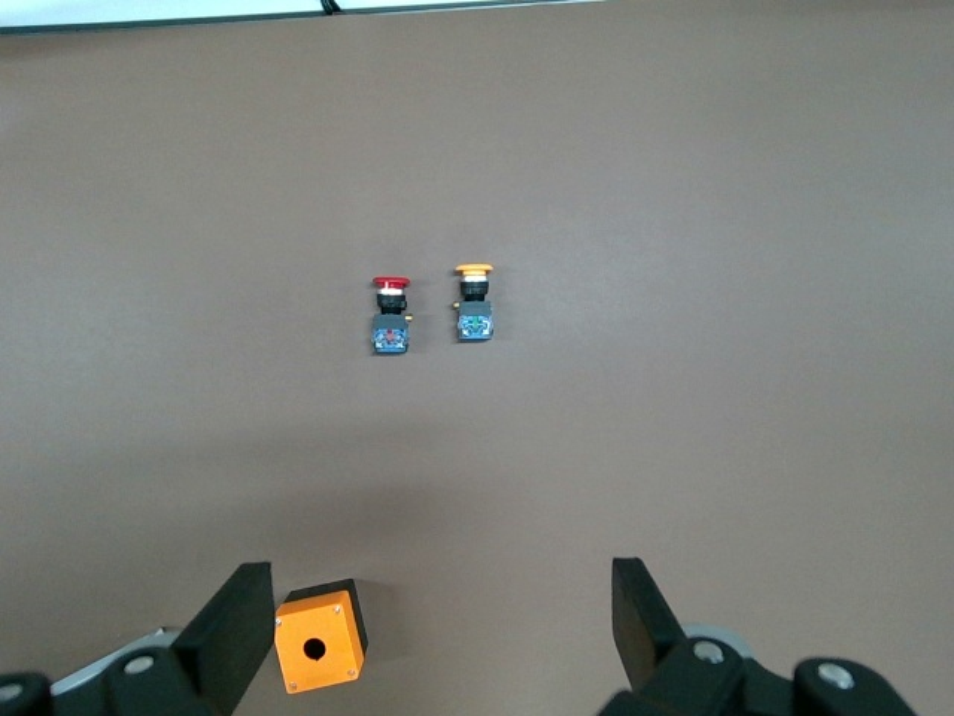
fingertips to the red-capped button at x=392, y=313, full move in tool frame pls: Left: 0.074m, up: 0.057m, forward: 0.435m
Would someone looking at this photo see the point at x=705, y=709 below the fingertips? Yes
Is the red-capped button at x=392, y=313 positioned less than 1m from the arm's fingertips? Yes
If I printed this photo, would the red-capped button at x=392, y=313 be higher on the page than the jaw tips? Yes
